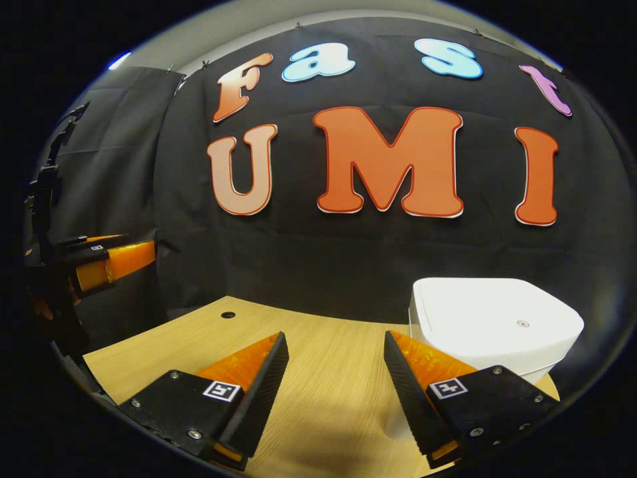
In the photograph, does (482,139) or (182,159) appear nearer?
(482,139)

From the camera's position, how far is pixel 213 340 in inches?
17.91

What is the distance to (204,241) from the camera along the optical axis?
70.7 cm

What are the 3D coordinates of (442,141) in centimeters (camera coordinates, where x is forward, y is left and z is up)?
(36.4, -26.7, 24.9)

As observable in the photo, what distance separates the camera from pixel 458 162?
0.365m

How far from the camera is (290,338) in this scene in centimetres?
51.4

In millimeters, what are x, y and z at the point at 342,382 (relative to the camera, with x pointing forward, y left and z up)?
(332, -43, -323)

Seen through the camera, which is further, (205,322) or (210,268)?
(210,268)

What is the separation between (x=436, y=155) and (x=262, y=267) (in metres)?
0.610

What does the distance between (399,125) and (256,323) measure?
71.8 centimetres

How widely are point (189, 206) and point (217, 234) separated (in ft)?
0.532

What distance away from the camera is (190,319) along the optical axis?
21.39 inches

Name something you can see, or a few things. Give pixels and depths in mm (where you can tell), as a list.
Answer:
- wooden desktop (318,345): 479 mm
- garbage bin (493,329)

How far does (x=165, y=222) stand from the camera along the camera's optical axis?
0.650 meters

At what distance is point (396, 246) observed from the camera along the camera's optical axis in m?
0.481

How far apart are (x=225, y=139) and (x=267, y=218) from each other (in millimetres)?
335

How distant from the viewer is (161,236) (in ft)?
2.146

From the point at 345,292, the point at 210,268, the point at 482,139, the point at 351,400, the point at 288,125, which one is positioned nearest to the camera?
the point at 351,400
